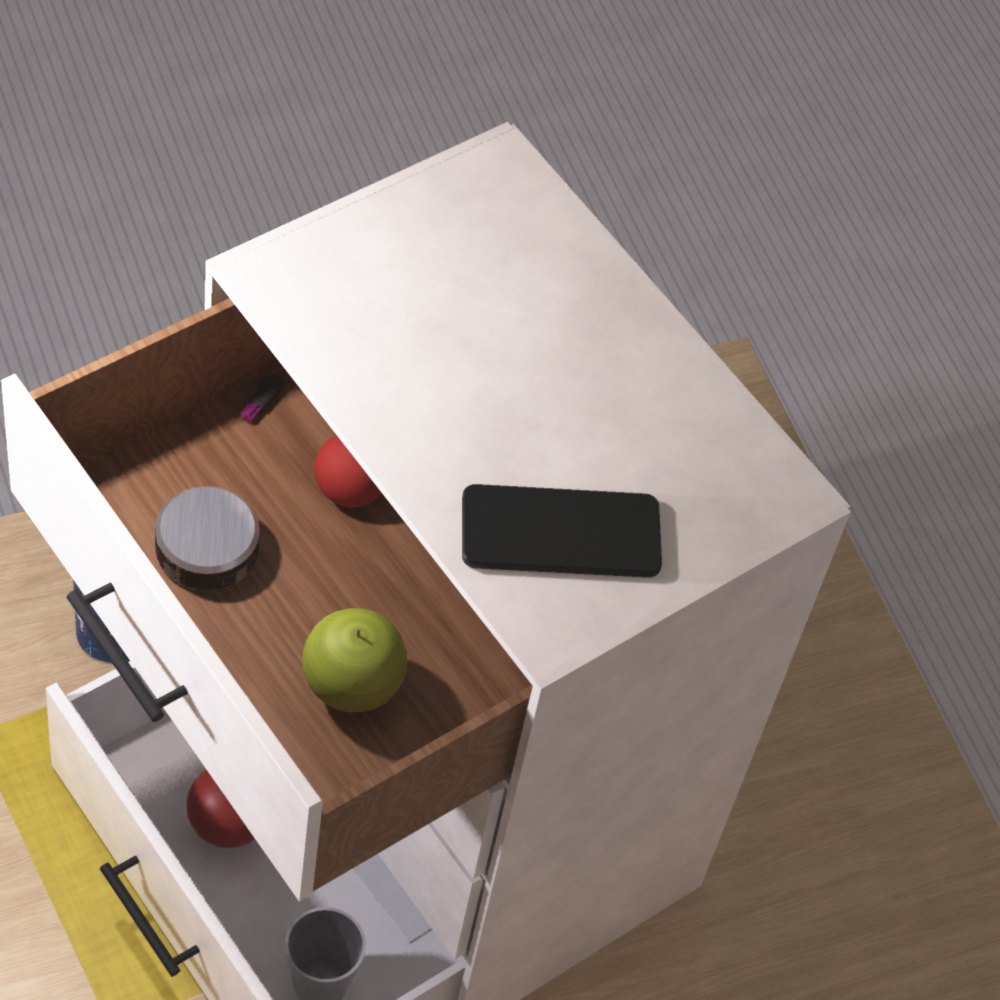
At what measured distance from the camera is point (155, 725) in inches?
102.96

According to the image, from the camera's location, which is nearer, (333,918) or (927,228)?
(333,918)

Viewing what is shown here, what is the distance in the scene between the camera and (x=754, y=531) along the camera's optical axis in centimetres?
200.8

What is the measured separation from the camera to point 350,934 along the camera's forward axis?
2.440 meters

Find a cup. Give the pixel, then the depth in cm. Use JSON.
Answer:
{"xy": [324, 953], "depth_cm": 248.5}

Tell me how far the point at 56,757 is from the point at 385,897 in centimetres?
35.3

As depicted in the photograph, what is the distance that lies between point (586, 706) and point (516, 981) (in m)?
0.546

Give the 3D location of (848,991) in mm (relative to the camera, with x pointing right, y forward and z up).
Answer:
(344, 2549, -485)

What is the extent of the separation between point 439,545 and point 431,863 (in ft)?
1.336

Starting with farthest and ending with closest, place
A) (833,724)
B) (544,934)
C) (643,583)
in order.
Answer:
(833,724) → (544,934) → (643,583)

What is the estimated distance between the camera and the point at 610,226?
3.895m

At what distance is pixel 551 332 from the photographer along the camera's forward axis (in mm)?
2095

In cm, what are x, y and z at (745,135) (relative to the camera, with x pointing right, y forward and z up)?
(38.3, 402.7, 56.8)

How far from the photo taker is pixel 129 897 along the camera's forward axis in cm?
242.0

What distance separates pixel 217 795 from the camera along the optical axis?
8.187 feet

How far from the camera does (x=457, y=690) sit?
209.2cm

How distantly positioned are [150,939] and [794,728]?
0.725m

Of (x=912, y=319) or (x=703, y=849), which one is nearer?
(x=703, y=849)
